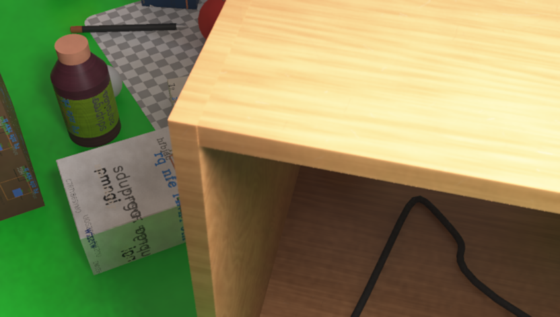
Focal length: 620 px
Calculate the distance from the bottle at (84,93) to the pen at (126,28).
They're about 20.3 cm apart.
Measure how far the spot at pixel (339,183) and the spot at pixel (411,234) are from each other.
Straight line: 8.5 cm.
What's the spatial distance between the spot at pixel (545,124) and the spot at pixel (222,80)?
Estimated: 11.4 cm.
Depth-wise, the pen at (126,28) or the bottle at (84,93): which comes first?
The bottle, I think.
